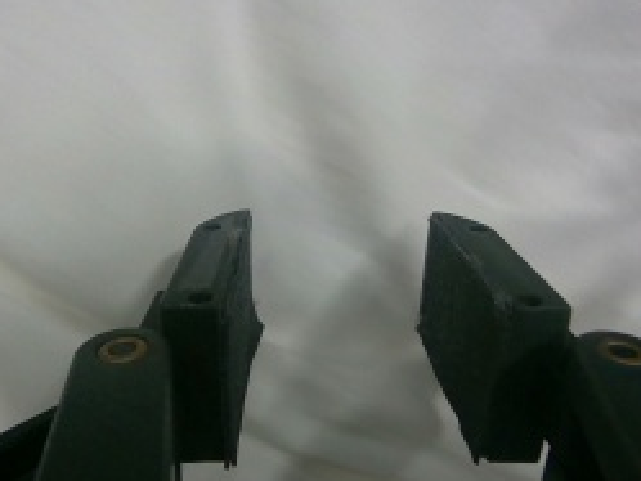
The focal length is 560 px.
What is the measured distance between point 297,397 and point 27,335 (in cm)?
7.0

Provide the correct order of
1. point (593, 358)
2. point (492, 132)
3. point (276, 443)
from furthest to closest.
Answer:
point (492, 132)
point (276, 443)
point (593, 358)

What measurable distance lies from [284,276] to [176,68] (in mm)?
76

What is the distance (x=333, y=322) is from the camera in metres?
0.152

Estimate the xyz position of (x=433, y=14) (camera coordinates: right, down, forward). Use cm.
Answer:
(4.0, -8.1, 20.2)

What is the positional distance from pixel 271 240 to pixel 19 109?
83mm

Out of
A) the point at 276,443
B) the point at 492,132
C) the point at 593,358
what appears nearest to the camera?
the point at 593,358

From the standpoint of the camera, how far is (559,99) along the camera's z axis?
19.5cm

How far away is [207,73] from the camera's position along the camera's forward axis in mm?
175

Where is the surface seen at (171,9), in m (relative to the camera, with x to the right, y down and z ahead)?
(-0.049, -0.077, 0.182)

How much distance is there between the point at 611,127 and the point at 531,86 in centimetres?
3.0

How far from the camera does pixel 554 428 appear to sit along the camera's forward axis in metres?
0.076

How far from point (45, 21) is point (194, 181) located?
0.242 feet

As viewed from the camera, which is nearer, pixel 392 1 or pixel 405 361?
pixel 405 361

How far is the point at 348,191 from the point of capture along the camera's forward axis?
0.549ft

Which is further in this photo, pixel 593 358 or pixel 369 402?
pixel 369 402

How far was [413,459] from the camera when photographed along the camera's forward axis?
14.1cm

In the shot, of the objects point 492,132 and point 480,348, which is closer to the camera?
point 480,348

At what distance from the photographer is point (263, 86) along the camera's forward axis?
0.579ft

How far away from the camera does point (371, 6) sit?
196 millimetres

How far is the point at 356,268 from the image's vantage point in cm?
15.9

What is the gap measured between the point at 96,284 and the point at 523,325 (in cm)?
11.0

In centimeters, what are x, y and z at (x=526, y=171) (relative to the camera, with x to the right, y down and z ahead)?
(6.6, -2.2, 18.2)
